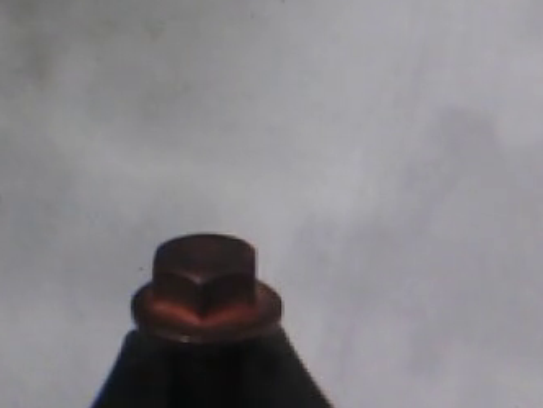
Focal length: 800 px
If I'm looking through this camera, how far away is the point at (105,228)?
26.4cm
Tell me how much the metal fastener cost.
Can't tell from the photo.
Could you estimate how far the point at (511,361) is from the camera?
26.0cm
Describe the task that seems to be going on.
A gripper seems to be holding a bolt, perhaps to move or place it.
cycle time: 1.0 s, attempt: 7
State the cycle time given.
The cycle time given is 1.0 s.
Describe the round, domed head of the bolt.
The bolt's head isn't round and domed; it is hexagonal with a flat-looking top.
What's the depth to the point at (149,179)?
26.5cm
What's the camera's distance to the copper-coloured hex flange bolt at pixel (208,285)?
9.6cm
